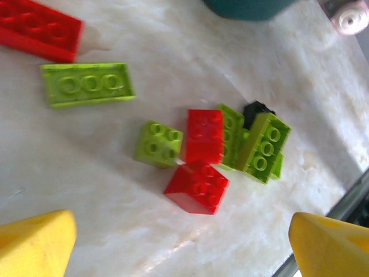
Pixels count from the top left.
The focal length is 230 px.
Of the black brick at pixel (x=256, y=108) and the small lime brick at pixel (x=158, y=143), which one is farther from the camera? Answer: black brick
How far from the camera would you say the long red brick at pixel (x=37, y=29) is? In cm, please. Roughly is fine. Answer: 16
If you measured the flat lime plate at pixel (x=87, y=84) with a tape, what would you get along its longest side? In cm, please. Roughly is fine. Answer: 6
